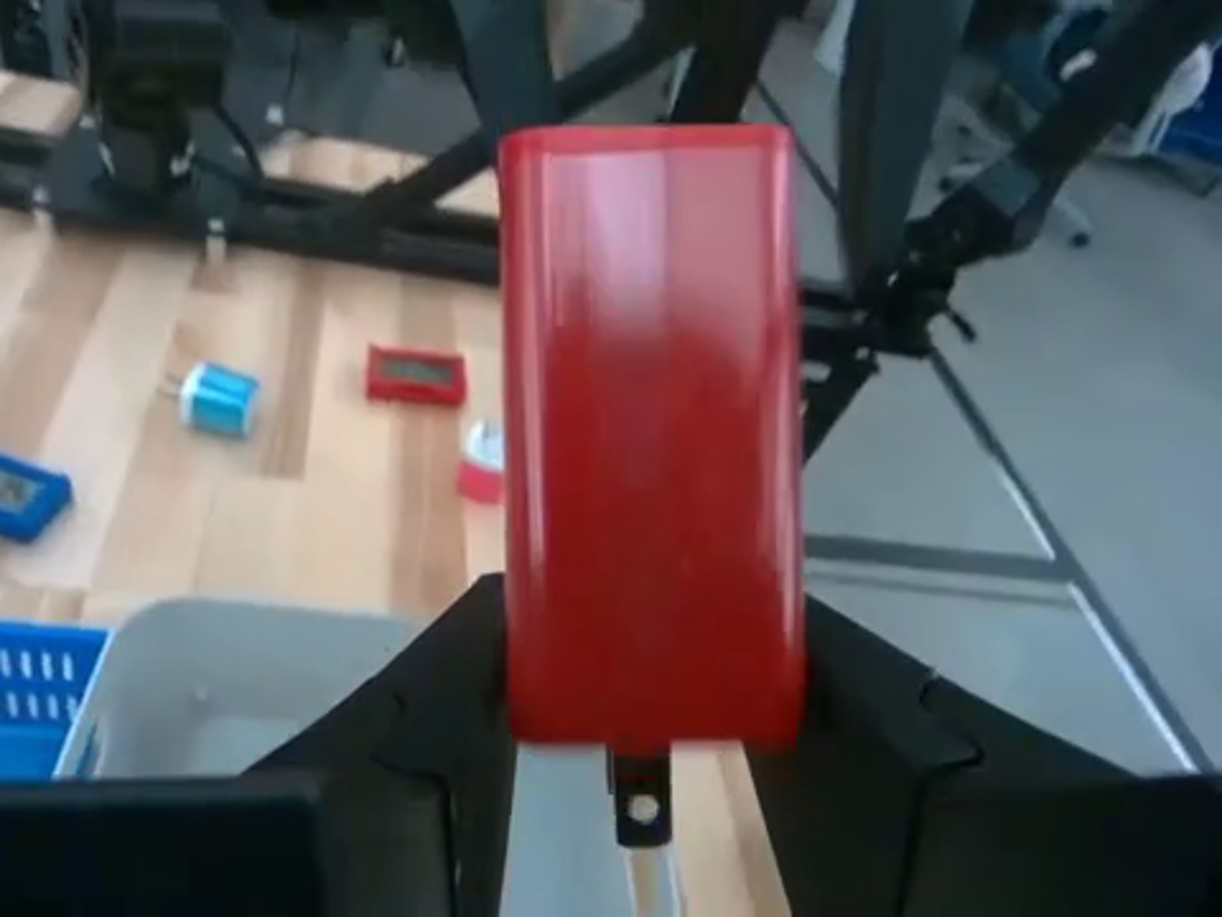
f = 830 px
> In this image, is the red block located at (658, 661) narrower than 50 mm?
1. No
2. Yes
2
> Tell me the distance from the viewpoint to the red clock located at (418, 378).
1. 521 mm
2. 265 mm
1
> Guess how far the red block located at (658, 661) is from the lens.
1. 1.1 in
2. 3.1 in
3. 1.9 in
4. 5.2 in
2
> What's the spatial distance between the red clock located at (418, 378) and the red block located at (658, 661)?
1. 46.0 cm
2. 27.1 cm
1
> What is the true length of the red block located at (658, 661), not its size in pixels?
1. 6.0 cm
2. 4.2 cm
1
